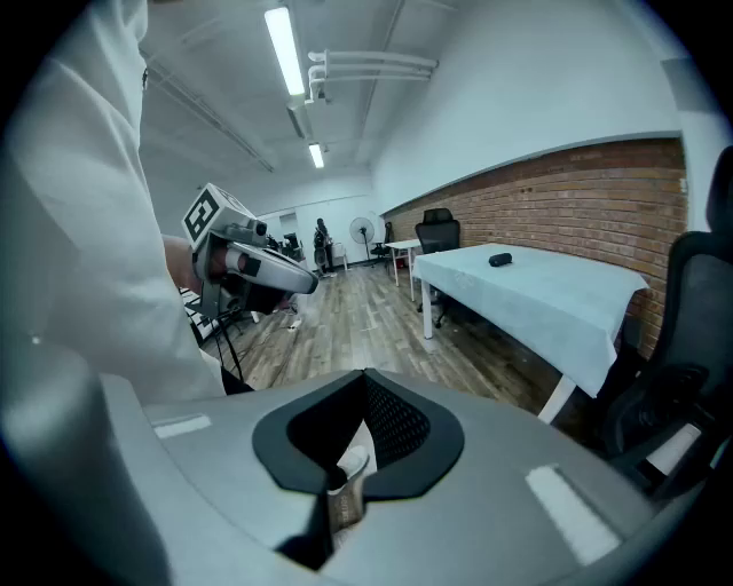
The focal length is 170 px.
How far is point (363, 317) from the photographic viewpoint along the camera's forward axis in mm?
2091

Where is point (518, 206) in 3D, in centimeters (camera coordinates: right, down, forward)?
(119.6, -64.3, 105.6)

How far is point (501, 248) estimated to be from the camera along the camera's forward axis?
111.1cm

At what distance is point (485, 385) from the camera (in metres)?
0.911

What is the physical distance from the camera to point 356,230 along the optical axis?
497.0 cm

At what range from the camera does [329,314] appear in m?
2.349

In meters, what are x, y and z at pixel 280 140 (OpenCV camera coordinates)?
(-1.952, -3.235, 2.885)

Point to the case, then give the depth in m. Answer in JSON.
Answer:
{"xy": [501, 260], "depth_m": 0.742}

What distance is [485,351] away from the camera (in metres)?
1.176

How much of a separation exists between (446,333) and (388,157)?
3.531 metres

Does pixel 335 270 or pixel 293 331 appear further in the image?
pixel 335 270

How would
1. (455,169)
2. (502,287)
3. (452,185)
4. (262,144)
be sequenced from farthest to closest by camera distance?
(262,144), (452,185), (455,169), (502,287)

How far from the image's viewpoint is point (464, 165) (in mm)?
1350

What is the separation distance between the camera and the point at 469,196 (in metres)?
1.587

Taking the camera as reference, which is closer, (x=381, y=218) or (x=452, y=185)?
(x=452, y=185)

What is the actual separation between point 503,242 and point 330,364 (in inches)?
73.59

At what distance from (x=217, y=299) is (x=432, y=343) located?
5.005ft

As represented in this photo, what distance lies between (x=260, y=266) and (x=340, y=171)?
5543mm
